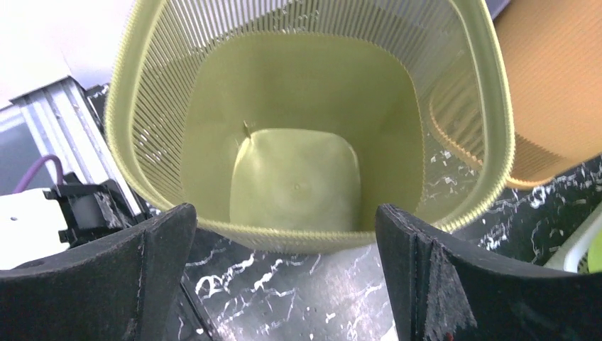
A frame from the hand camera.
* **the white basket at (569,258) left-right offset from the jaws:** Right: 33 cm
* **the white basket at (569,258) forward distance from tips along the gripper's axis:** 7 cm
